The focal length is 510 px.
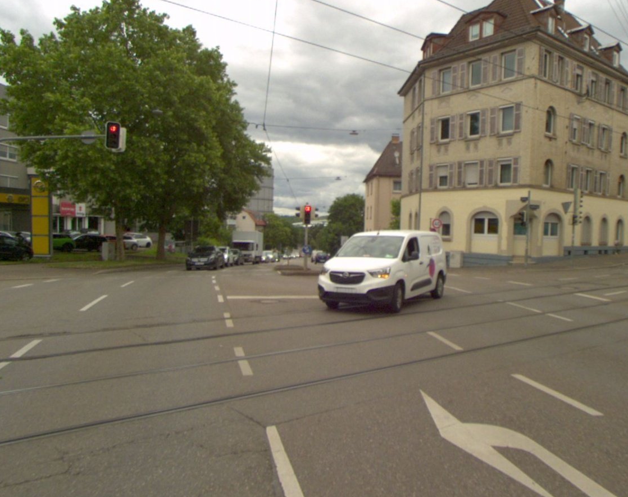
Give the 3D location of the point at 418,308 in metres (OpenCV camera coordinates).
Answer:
(2.60, 1.46, 12.32)

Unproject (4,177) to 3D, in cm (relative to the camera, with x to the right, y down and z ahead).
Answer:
(-2786, -644, 4825)

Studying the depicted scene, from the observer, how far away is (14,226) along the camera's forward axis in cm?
4429

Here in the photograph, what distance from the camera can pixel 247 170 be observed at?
4657cm

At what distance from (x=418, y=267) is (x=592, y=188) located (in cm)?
2687

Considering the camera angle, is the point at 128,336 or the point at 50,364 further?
the point at 128,336

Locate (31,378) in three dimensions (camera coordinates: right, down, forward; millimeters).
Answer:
(-3437, 1592, 6457)

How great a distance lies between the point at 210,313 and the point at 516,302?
814 centimetres

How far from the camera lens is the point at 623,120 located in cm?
3479

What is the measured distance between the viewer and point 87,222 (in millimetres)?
62505

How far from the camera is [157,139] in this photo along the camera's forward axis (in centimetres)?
3161

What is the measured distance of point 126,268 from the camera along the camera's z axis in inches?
1235

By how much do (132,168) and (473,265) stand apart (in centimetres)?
2151

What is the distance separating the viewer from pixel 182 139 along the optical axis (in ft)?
104

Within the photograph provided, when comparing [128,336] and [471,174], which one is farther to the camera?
[471,174]

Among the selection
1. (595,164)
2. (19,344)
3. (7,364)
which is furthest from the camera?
(595,164)

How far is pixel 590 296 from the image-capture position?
15.1 meters

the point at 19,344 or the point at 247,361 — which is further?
the point at 19,344

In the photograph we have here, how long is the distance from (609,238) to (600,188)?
408 cm

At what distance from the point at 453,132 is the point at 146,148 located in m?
18.8

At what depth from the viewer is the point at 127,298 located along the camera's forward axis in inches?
552

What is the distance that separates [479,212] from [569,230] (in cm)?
579

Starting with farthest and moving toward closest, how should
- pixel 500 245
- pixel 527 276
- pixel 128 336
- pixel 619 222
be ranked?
1. pixel 619 222
2. pixel 500 245
3. pixel 527 276
4. pixel 128 336
